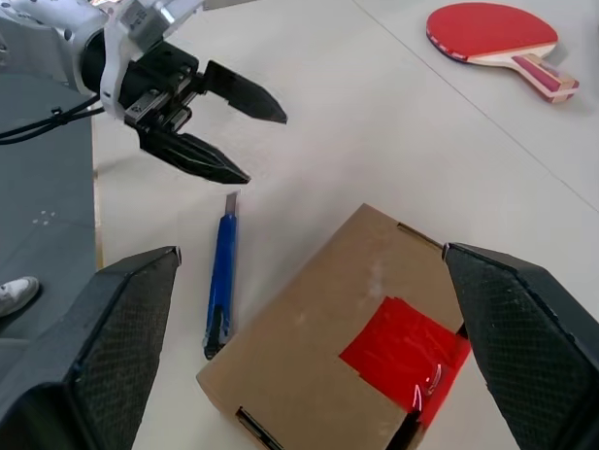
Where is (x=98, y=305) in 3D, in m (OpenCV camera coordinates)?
(-0.034, 0.014, 0.065)

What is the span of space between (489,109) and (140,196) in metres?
0.360

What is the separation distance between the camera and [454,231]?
30.3cm

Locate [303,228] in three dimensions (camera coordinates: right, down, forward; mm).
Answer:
(3, 3, 309)

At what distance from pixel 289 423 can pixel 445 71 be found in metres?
0.427

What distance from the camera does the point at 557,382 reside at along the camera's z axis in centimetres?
6.2

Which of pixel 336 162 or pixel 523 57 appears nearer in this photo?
pixel 336 162

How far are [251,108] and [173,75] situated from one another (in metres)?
0.071

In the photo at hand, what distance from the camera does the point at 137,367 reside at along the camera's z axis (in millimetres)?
75

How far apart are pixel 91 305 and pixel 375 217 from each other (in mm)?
193

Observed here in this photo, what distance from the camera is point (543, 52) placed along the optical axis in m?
0.449

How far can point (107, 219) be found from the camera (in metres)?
0.322

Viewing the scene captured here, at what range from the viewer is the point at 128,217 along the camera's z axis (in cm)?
32.3

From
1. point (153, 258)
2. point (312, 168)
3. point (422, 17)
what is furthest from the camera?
point (422, 17)

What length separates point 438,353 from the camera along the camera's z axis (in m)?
0.183

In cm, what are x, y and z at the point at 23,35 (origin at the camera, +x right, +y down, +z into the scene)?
(-17.1, -11.8, 23.5)

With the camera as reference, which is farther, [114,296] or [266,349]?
[266,349]

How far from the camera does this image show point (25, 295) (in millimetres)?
1090

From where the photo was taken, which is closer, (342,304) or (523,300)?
(523,300)

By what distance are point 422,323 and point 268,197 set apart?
7.08 inches

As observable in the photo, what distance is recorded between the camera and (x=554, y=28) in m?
0.504

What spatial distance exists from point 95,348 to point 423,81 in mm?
456

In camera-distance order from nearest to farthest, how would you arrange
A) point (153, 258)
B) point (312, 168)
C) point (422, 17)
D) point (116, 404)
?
point (116, 404), point (153, 258), point (312, 168), point (422, 17)
